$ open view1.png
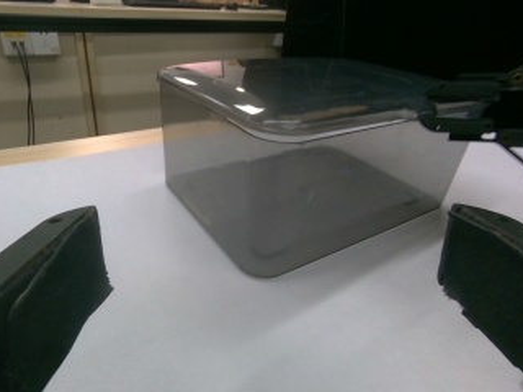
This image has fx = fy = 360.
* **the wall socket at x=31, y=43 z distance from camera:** 44 inches.
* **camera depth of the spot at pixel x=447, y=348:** 8 inches.
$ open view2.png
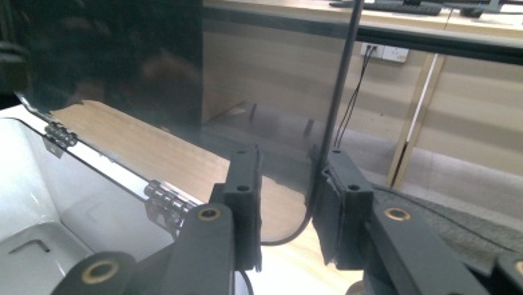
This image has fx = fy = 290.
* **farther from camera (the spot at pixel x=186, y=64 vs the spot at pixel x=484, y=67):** The spot at pixel x=484, y=67.
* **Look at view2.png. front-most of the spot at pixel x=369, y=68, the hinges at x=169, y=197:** The hinges at x=169, y=197.
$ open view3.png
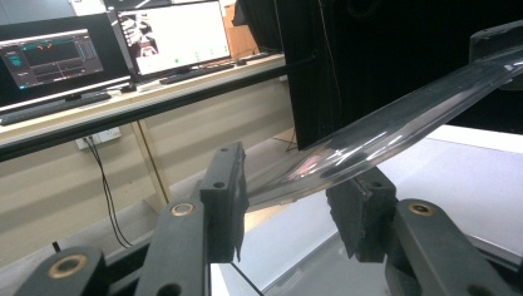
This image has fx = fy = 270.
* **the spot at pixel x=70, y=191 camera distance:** 45 inches.
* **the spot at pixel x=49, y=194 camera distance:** 43 inches.
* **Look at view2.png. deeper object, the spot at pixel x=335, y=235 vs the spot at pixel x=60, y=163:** The spot at pixel x=60, y=163.
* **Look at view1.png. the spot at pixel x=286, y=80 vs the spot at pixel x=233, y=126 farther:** The spot at pixel x=286, y=80.
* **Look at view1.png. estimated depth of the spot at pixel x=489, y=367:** 8 inches.
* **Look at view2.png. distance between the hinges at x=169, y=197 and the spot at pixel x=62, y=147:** 4 inches.
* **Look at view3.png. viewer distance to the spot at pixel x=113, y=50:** 55 inches.
